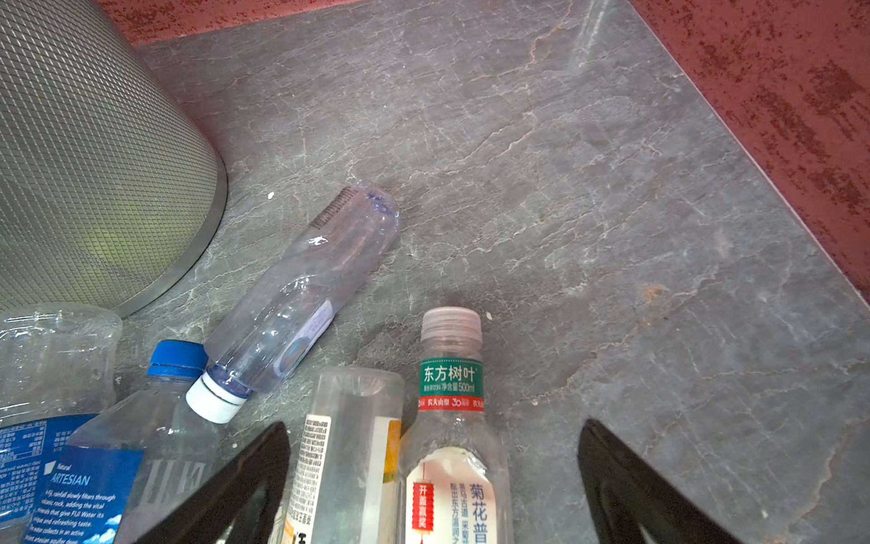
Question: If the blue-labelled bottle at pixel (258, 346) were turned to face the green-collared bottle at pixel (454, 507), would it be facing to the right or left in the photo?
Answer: right

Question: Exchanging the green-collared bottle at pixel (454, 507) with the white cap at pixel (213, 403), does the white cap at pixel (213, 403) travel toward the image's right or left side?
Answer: right

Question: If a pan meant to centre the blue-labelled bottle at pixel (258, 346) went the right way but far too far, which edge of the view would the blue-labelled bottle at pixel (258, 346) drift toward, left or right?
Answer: right

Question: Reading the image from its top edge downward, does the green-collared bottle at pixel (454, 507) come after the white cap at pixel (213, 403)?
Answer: yes

